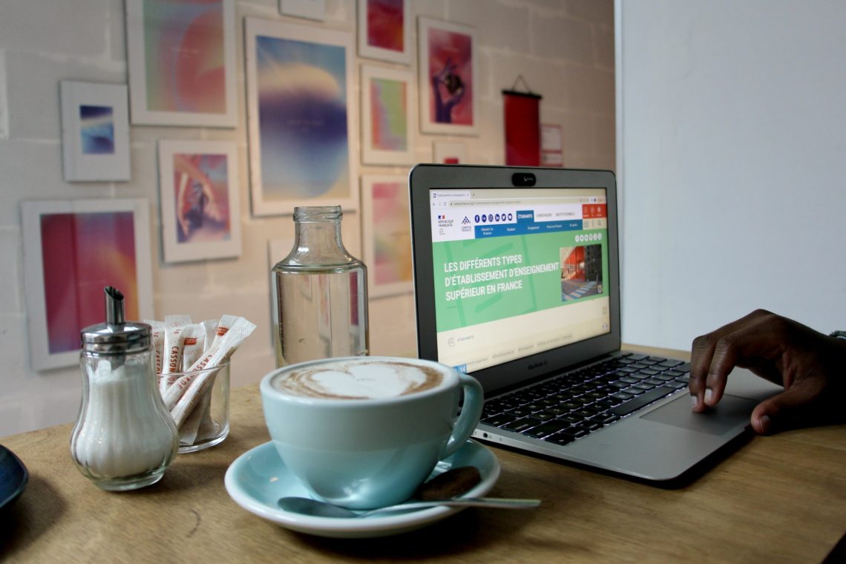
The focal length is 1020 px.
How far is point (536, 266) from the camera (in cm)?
86.2
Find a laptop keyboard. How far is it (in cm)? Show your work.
Pixel: (586, 396)
Edge pixels: (481, 422), (689, 368)
Size in pixels = sqrt((689 - 481)**2 + (422 - 368)**2) = 215 px
True size ~ 16.4 cm
Depth = focal length * true size / size in pixels = 1020 * 16.4 / 215 = 77.8 cm
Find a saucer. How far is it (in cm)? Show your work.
Pixel: (277, 481)
Edge pixels: (229, 493), (488, 491)
Size in pixels = sqrt((488 - 229)**2 + (493 - 491)**2) = 259 px
True size ~ 14.6 cm
Depth = focal length * true size / size in pixels = 1020 * 14.6 / 259 = 57.5 cm
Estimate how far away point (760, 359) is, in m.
0.79
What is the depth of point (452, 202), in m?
0.78
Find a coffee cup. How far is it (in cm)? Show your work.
Pixel: (368, 424)
Edge pixels: (268, 430), (479, 414)
Size in pixels = sqrt((479 - 268)**2 + (430 - 414)**2) = 212 px
True size ~ 11.3 cm
Depth = focal length * true size / size in pixels = 1020 * 11.3 / 212 = 54.4 cm
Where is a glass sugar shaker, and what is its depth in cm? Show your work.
Pixel: (121, 405)
Edge pixels: (110, 286), (126, 488)
Size in pixels = sqrt((126 - 110)**2 + (488 - 286)**2) = 203 px
True size ~ 12.1 cm
Depth = focal length * true size / size in pixels = 1020 * 12.1 / 203 = 60.8 cm
